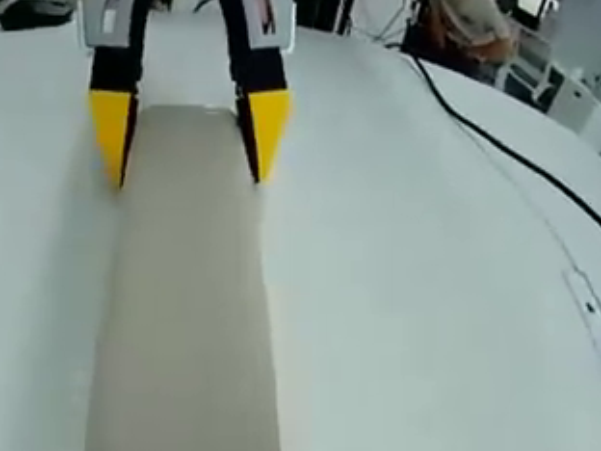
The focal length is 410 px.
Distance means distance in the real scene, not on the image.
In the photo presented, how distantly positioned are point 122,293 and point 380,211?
0.586 feet

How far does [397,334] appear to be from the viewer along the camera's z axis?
0.191 m

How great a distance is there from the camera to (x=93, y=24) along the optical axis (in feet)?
0.542

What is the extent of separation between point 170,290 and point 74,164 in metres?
0.138

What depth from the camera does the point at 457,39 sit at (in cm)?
199.2

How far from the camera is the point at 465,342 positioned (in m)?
0.203

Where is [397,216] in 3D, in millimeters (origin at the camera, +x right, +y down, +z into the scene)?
(64, -7, 262)

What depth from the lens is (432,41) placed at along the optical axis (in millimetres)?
2011

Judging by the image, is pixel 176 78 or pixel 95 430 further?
pixel 176 78

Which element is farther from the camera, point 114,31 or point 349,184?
point 349,184

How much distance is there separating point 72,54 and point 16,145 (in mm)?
175

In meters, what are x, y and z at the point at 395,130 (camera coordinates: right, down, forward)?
(0.091, -0.089, 0.365)

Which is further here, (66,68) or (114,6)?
(66,68)

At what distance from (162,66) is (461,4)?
2.127 metres

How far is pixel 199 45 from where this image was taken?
0.406m

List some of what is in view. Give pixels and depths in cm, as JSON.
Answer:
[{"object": "case", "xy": [180, 374], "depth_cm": 10.8}, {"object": "worktop", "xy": [440, 374], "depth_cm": 18.2}]

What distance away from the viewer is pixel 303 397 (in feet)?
0.499

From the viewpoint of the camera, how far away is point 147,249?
138mm
